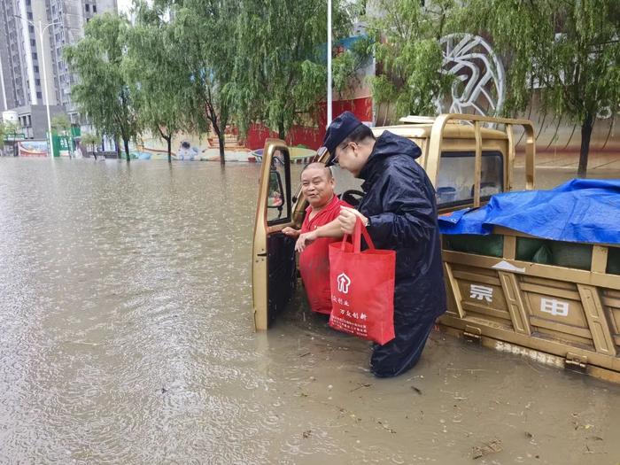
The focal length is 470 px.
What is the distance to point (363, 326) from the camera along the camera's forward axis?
2.69 meters

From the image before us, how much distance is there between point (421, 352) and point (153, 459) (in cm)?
170

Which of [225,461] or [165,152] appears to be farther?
[165,152]

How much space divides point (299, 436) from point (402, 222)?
127 cm

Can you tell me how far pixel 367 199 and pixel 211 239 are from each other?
552 cm

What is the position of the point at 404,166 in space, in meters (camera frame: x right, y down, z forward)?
(0.52, -0.36, 2.63)

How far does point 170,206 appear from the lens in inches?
462

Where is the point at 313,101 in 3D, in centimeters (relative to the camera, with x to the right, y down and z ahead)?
(14, -591, 2136)

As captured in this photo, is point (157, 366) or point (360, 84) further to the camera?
point (360, 84)

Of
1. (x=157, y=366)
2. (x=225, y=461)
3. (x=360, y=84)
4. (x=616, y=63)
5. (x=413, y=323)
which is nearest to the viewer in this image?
(x=225, y=461)

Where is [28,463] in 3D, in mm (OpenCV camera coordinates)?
(-1418, 1166, 2391)

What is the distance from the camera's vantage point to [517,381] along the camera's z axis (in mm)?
3014

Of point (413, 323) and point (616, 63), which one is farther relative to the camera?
point (616, 63)

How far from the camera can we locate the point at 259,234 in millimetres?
3465

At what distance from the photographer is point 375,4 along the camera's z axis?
18359mm

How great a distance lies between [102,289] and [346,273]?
3.70 m

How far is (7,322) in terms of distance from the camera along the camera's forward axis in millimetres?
4336

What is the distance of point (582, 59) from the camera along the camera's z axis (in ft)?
44.4

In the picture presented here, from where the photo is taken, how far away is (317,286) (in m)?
3.86

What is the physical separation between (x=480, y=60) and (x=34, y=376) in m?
19.4

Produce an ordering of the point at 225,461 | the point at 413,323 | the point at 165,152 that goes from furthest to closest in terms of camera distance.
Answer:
the point at 165,152 → the point at 413,323 → the point at 225,461

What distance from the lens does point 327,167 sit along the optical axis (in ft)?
11.9

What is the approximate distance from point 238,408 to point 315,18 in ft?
64.5
